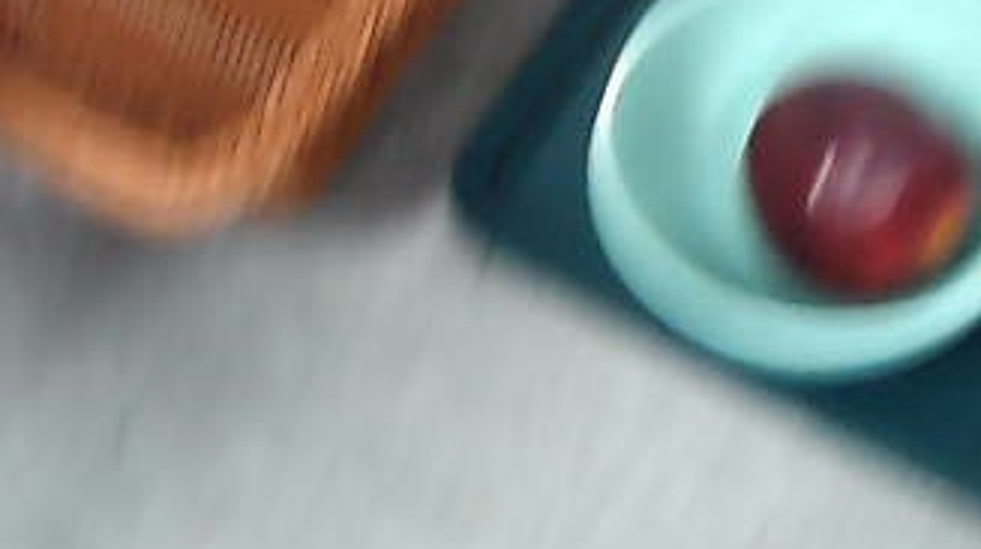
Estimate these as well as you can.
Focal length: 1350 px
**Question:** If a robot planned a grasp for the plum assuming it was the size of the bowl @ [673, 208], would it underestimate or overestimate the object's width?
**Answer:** Overestimate.

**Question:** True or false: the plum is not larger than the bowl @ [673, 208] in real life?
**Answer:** True.

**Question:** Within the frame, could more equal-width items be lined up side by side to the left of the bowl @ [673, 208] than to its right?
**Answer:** Yes.

